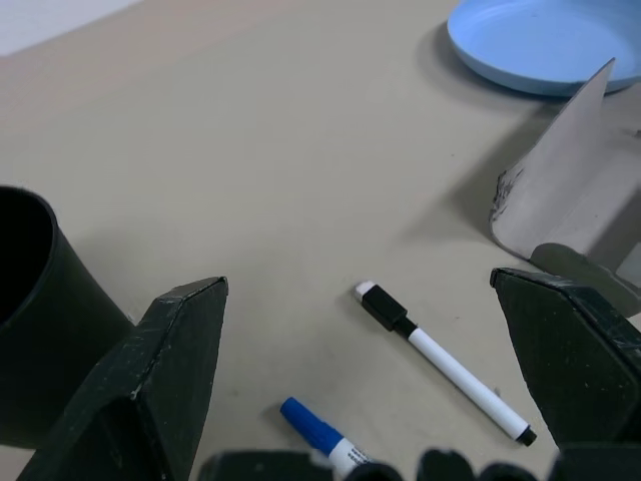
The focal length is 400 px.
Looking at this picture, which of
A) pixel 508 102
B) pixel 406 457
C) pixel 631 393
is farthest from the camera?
pixel 508 102

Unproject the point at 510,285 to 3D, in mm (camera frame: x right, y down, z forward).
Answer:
(48, 11, 99)

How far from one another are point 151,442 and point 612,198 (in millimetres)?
283

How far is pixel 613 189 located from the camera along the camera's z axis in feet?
0.810

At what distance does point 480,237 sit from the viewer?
0.241 metres

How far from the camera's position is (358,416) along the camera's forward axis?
0.609 feet

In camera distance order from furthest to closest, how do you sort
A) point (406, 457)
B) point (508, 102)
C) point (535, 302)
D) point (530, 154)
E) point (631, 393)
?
1. point (508, 102)
2. point (530, 154)
3. point (406, 457)
4. point (535, 302)
5. point (631, 393)

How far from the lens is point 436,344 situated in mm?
198

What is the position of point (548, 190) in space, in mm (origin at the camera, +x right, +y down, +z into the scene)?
(146, -33, 252)

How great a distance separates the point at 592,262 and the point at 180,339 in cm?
21.3

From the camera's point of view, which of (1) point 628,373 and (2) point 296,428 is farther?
(2) point 296,428

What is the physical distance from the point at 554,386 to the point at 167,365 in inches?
2.93

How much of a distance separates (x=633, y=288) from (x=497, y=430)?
0.348 ft

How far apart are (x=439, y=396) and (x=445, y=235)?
98mm

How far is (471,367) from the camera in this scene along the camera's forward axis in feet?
0.642

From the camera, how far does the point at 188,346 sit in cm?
7.6

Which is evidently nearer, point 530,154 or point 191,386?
point 191,386

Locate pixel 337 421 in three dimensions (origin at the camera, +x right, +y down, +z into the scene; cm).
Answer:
(0.8, 8.5, 18.5)

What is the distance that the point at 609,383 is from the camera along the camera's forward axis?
6.4cm

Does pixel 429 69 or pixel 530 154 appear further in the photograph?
pixel 429 69

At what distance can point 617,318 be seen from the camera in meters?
0.069

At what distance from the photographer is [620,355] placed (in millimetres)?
62

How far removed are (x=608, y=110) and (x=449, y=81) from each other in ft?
0.393
